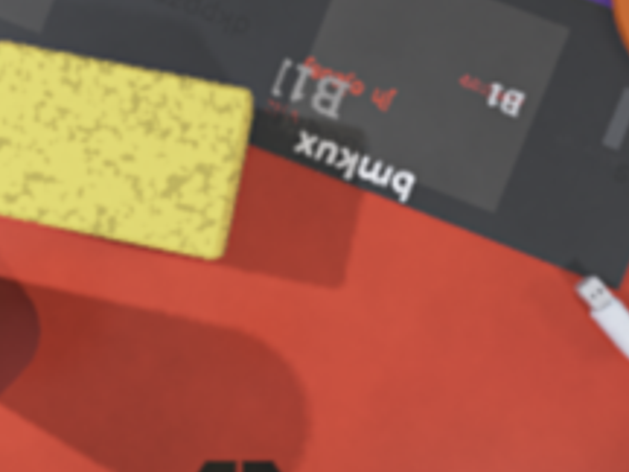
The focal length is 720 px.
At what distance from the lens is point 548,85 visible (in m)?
0.314

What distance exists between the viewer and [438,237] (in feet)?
1.024

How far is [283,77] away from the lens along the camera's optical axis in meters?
0.306

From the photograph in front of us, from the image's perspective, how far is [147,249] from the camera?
303 mm

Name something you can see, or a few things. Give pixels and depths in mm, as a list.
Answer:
- plug (615, 321): 303 mm
- sponge (109, 150): 261 mm

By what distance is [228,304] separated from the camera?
0.305m

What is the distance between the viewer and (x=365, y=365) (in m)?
0.309

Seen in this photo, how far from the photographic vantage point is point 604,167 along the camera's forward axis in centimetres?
31.5

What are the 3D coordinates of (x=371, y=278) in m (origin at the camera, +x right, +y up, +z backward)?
(0.023, -0.018, -0.310)

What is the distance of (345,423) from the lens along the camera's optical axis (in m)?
0.307
